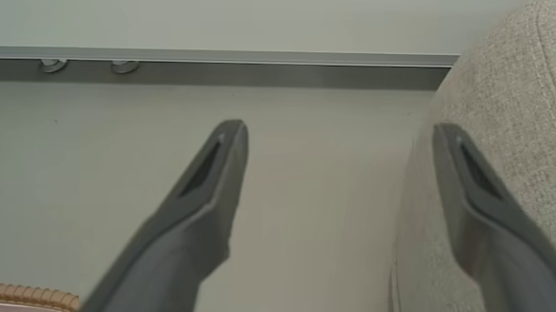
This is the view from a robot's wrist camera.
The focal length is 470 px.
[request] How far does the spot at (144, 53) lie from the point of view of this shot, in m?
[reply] 0.598
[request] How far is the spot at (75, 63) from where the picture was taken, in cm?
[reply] 70.8
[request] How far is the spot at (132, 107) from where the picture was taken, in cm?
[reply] 64.2
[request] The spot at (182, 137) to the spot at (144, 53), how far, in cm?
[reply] 11.8
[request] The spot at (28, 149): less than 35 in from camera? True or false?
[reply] True.
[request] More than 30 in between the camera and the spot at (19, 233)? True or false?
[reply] False.
